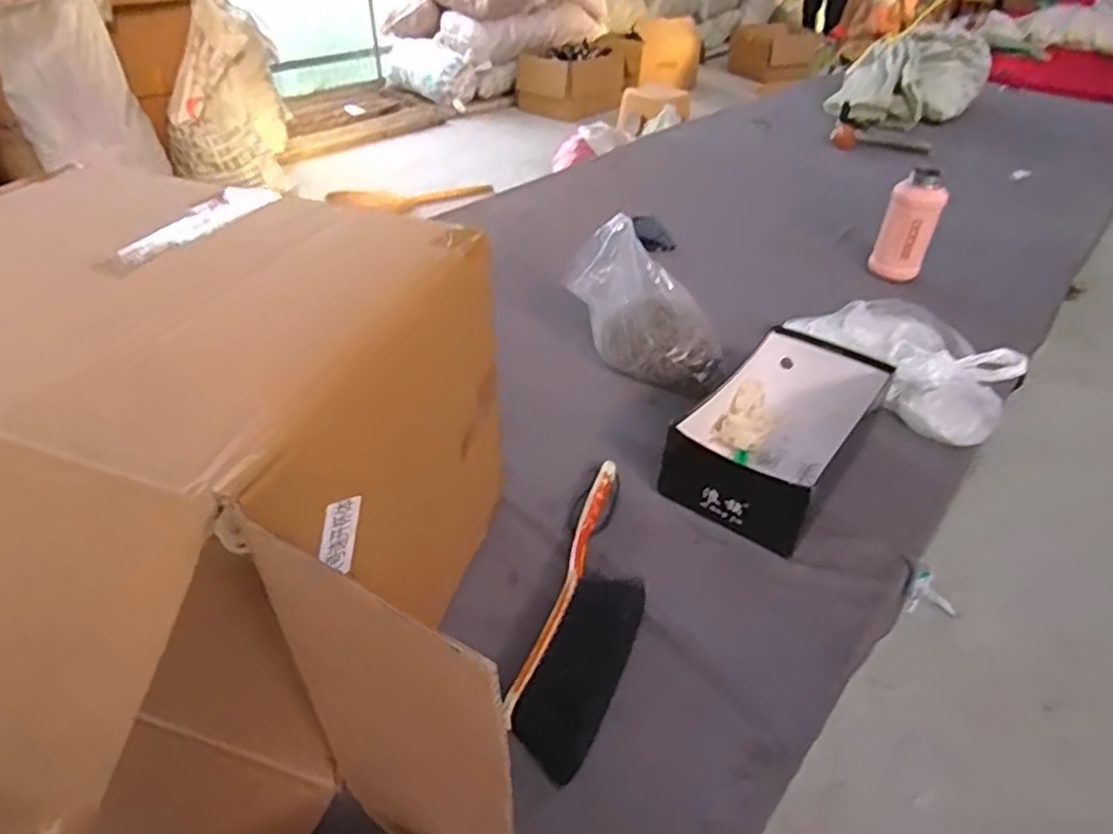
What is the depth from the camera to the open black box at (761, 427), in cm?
88.4
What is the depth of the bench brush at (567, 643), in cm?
69.3
